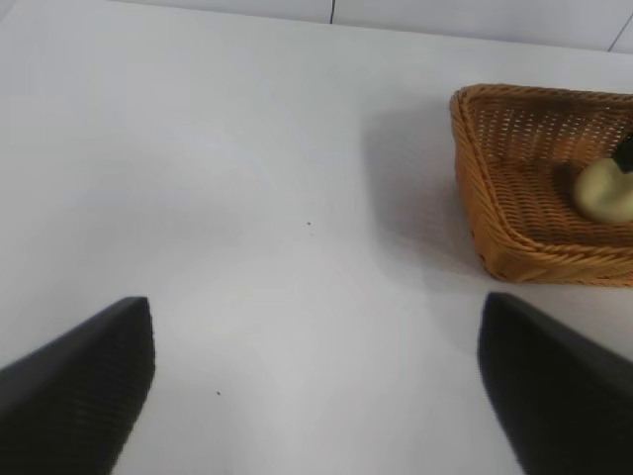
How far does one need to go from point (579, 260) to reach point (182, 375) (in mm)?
288

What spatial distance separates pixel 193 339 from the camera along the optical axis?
14.85 inches

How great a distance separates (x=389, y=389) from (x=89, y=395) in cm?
30.6

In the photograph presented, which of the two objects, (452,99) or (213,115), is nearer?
(452,99)

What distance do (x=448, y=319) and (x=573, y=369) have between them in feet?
1.106

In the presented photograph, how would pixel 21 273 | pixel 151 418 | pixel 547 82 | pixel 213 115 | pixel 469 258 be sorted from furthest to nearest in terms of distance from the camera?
pixel 547 82, pixel 213 115, pixel 469 258, pixel 21 273, pixel 151 418

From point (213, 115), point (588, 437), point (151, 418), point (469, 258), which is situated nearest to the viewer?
point (588, 437)

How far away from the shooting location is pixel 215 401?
0.352 m

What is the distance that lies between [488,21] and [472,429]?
52.7cm

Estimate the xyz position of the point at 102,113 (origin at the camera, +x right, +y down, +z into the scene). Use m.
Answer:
(-0.220, -0.111, 0.513)

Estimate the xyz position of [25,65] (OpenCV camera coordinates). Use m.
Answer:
(-0.312, -0.166, 0.541)

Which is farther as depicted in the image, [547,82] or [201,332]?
[547,82]

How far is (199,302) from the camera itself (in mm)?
397

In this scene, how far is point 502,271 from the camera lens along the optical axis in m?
0.414

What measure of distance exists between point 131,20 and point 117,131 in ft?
0.625

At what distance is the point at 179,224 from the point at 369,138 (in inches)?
8.60

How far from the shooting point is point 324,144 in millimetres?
524

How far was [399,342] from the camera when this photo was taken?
39.5cm

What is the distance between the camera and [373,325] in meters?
0.402

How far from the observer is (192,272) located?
41.2cm

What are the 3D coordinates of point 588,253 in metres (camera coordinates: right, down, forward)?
(0.186, 0.021, 0.359)

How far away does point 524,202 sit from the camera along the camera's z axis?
0.486 meters

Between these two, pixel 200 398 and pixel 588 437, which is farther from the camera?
pixel 200 398
